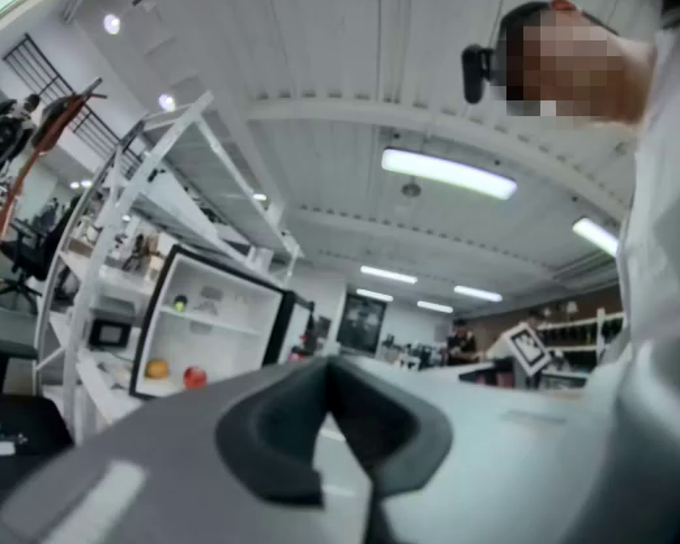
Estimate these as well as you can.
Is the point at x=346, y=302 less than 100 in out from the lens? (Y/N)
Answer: N
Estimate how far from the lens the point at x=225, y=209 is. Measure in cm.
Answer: 155.8
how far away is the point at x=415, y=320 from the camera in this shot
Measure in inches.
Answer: 241.7
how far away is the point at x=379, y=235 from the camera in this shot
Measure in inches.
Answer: 124.0
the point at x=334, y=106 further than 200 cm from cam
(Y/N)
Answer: N
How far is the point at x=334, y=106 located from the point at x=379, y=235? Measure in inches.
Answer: 83.3
